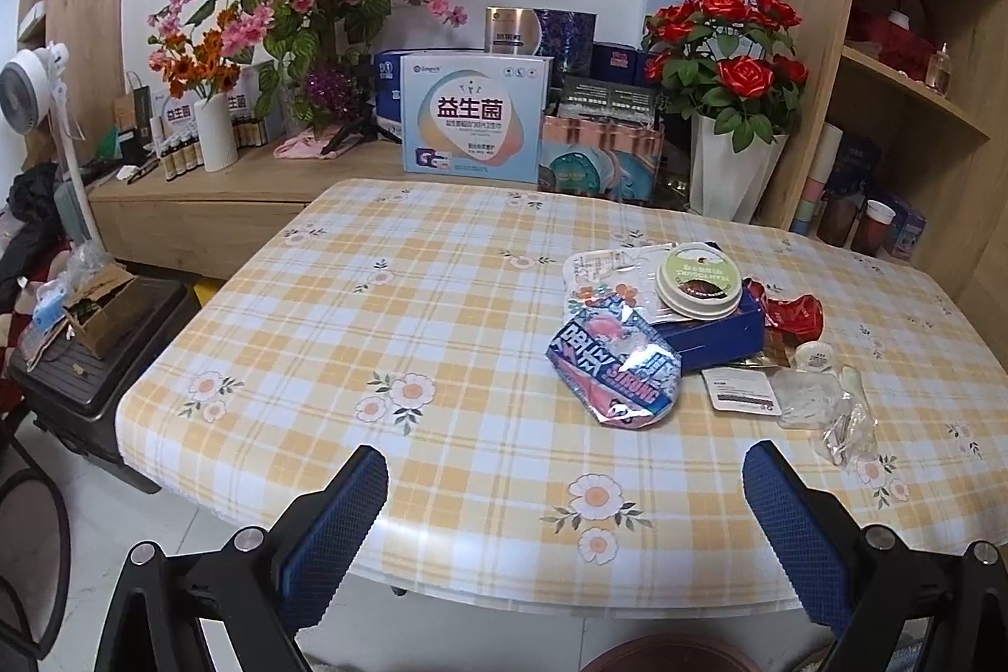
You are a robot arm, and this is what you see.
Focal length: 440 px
Which of these two is further from the camera: the yogurt lid seen at [698, 281], the blue box seen at [471, 110]? Reply in plain English. Answer: Looking at the yogurt lid seen at [698, 281] and the blue box seen at [471, 110], the one further back is the blue box.
Would you say the yogurt lid seen at [698, 281] is wider than 20 centimeters? Reply YES or NO. Answer: NO.
Based on this photo, what's the distance between the blue box seen at [471, 110] and the yogurt lid seen at [698, 281]? Reply in plain English. Answer: From the blue box seen at [471, 110] to the yogurt lid seen at [698, 281] it is 54.6 centimeters.
